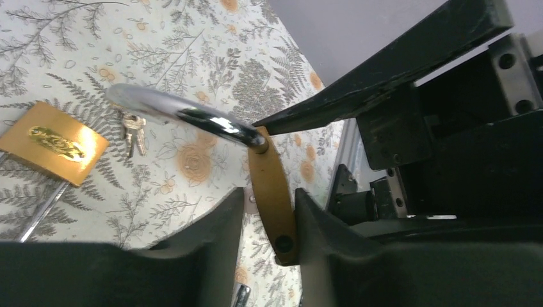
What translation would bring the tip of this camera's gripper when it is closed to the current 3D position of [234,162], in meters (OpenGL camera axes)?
(-0.047, 0.011, -0.206)

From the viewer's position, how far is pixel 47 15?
0.236m

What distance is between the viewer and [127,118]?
262 millimetres

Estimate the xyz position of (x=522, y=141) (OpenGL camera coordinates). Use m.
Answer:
(0.097, 0.006, -0.106)

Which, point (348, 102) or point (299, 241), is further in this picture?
point (348, 102)

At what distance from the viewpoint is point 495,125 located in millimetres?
113

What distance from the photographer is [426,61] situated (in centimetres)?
11.7

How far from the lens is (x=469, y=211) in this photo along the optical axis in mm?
129

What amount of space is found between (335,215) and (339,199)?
0.030m

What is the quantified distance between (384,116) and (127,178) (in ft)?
0.731

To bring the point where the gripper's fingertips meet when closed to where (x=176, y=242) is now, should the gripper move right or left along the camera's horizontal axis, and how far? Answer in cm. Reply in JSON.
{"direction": "left", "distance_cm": 2.4}

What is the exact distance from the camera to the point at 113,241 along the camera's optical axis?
9.05 inches

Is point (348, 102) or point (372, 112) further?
point (372, 112)

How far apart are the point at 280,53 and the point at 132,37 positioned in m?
0.278

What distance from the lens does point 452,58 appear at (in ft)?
0.375

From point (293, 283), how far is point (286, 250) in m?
0.282

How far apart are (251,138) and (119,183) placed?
184 mm

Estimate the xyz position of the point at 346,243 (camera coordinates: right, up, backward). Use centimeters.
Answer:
(2.0, -2.4, -7.5)

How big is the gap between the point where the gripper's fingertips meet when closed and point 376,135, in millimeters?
79

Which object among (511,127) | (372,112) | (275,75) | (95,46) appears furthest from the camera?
(275,75)

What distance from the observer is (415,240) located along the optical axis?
0.119 metres

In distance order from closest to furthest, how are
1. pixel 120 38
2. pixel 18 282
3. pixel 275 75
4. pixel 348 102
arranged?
1. pixel 18 282
2. pixel 348 102
3. pixel 120 38
4. pixel 275 75

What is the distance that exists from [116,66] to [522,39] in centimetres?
30.4

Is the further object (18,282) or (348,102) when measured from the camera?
(348,102)

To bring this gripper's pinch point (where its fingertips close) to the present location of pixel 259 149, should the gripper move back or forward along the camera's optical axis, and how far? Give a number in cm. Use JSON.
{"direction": "back", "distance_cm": 2.0}

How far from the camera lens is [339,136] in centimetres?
60.1

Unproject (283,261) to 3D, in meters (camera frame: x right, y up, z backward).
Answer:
(0.005, -0.051, -0.133)
